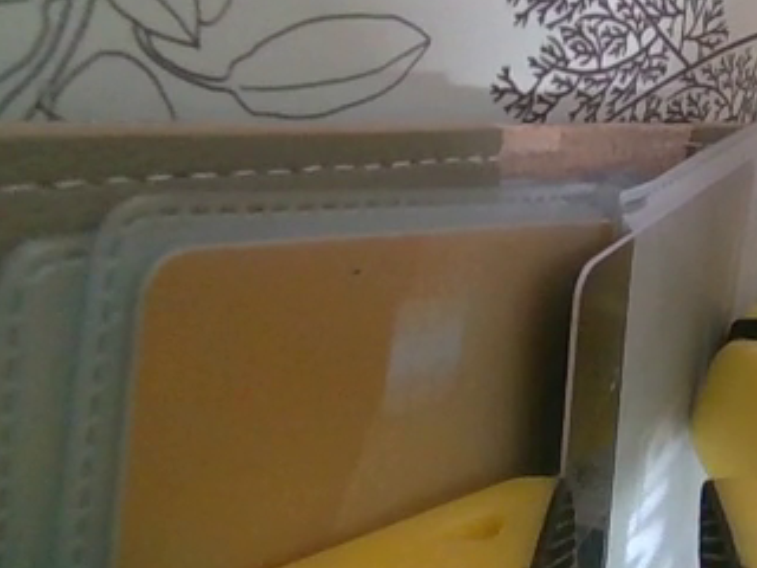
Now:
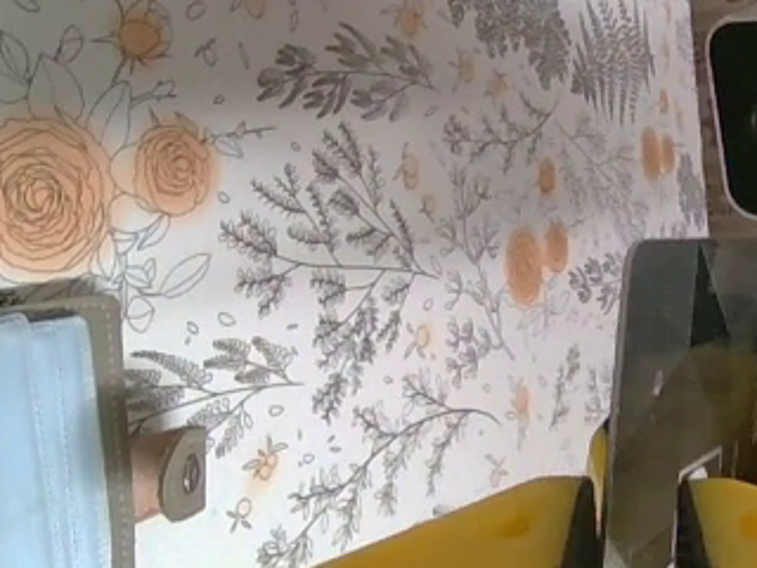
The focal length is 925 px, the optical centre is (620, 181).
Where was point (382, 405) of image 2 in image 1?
out of view
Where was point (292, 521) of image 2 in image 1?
out of view
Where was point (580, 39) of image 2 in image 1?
out of view
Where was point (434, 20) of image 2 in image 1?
out of view
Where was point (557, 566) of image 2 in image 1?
on the gripper
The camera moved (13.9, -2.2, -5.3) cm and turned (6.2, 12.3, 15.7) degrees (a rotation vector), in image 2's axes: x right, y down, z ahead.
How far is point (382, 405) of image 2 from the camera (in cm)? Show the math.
Same point in image 1: out of view, so can't triangulate
Depth by eye ≈ 34.8 cm
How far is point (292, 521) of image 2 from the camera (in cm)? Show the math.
Same point in image 1: out of view, so can't triangulate
Depth by eye ≈ 29.8 cm
